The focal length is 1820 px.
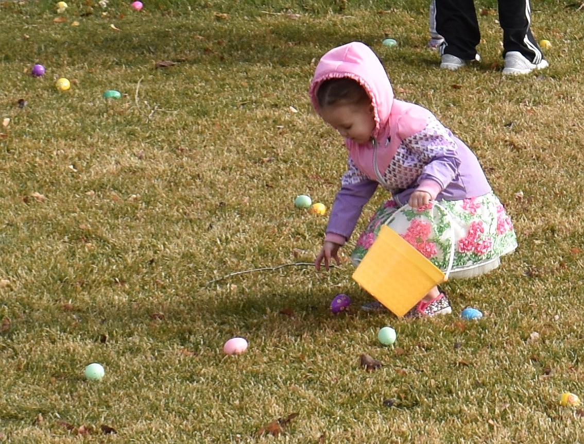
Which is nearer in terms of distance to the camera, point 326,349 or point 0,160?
point 326,349

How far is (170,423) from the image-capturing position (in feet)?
20.9

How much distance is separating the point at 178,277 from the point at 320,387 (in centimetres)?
203

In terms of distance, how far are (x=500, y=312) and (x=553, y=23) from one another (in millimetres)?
8678

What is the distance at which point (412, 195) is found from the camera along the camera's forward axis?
686cm

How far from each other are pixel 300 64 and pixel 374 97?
7.43 meters

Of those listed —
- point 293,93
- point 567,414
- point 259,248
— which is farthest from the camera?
point 293,93

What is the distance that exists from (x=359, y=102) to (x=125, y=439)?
1739 mm

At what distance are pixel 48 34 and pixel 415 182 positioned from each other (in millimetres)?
8944

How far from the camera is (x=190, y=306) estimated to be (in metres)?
8.09

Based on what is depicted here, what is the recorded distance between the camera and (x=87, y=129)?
475 inches

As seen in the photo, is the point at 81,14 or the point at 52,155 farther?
the point at 81,14

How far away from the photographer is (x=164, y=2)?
17.7 metres

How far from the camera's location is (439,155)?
23.5ft

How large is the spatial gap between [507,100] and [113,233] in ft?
13.4

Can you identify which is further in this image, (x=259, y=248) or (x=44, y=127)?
(x=44, y=127)

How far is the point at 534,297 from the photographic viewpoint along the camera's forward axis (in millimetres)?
7848

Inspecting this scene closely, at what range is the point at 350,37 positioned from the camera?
51.3 feet

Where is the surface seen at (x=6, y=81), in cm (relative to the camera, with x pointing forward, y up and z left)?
(1370, 105, 214)

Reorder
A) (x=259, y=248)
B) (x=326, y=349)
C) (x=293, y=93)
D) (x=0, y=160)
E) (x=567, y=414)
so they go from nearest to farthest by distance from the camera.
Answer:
(x=567, y=414), (x=326, y=349), (x=259, y=248), (x=0, y=160), (x=293, y=93)

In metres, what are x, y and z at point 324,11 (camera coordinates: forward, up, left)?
(17.09, 1.98, -0.31)

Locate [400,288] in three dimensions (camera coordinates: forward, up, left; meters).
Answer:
(7.21, -0.26, -0.43)

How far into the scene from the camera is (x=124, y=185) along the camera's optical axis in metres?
10.6
